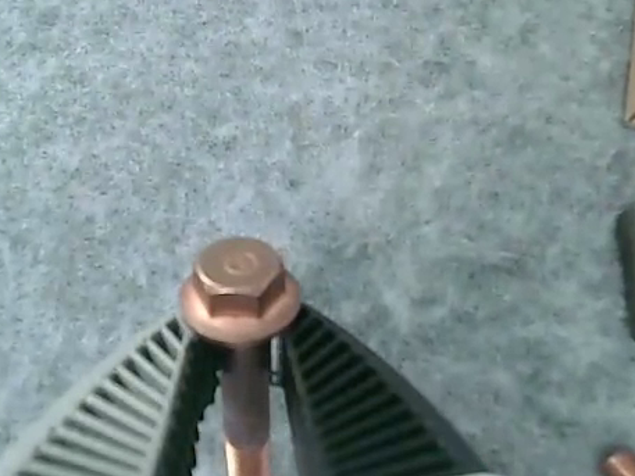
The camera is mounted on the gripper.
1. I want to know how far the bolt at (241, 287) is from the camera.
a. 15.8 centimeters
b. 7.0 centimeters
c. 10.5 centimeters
c
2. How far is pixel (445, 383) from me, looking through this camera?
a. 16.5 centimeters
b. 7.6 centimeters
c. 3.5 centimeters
a
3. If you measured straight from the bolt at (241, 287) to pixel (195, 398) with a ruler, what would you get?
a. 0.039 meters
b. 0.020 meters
b
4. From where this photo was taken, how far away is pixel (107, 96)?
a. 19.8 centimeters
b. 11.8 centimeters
a
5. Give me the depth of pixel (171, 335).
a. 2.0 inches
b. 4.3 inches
b
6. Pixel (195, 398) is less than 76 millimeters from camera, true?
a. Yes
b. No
b
